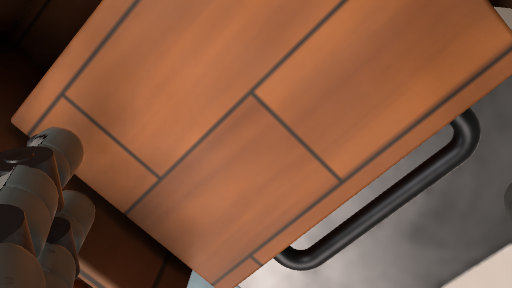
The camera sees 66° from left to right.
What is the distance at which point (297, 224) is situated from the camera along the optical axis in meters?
0.16

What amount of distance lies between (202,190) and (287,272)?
11.8 centimetres

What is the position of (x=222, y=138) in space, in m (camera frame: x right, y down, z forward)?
(-0.013, -0.002, 0.151)

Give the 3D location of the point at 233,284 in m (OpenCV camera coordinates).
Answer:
(-0.010, 0.063, 0.177)

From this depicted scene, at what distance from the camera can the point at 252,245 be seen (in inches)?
6.62

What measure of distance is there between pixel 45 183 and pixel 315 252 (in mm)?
127

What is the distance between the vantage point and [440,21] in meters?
0.13

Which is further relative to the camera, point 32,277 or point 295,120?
point 295,120

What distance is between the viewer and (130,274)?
0.15 metres

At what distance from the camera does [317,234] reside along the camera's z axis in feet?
0.78

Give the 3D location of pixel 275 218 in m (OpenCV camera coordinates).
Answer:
(0.008, 0.031, 0.162)

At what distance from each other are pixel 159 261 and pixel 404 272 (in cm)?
15.6

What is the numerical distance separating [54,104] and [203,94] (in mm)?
58

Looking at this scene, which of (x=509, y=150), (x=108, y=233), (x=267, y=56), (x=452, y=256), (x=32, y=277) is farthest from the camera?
(x=452, y=256)

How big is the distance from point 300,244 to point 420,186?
0.10 meters

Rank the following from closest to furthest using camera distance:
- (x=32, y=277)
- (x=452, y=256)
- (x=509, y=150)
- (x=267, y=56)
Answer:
(x=32, y=277) → (x=267, y=56) → (x=509, y=150) → (x=452, y=256)

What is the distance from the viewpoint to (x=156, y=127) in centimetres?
15.1

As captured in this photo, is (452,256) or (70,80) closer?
(70,80)

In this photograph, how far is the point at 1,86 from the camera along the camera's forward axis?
0.564 ft

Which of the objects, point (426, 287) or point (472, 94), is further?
point (426, 287)

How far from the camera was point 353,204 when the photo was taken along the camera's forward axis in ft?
0.75

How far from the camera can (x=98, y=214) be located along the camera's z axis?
0.16 meters

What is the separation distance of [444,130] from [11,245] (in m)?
0.20
